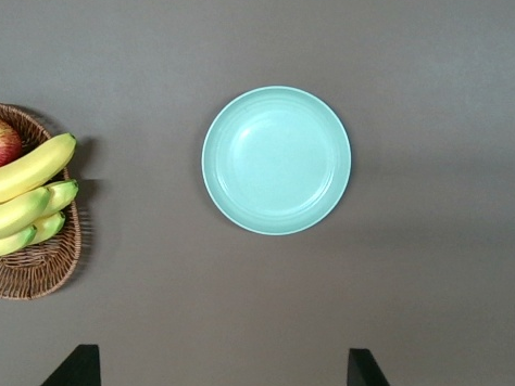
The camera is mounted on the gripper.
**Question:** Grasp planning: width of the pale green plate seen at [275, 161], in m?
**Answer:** 0.201 m

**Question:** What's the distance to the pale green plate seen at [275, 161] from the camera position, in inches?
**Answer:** 22.8 in

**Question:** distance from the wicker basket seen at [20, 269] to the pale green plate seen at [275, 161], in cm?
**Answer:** 40.9 cm

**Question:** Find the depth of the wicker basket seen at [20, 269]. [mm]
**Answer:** 620 mm

